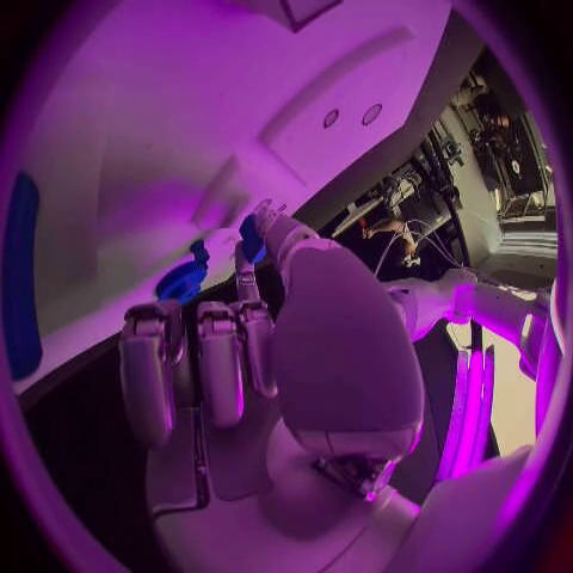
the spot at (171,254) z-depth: 0.12 meters
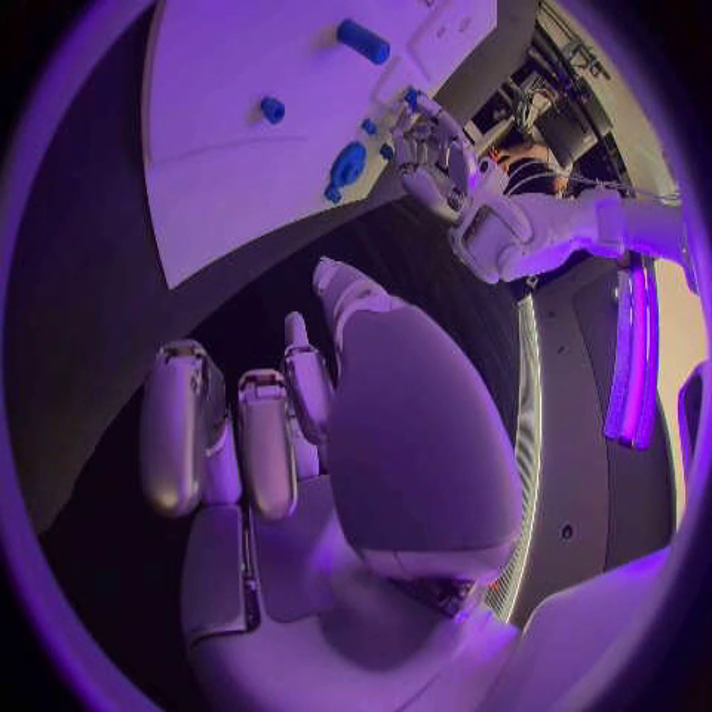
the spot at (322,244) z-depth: 0.42 meters
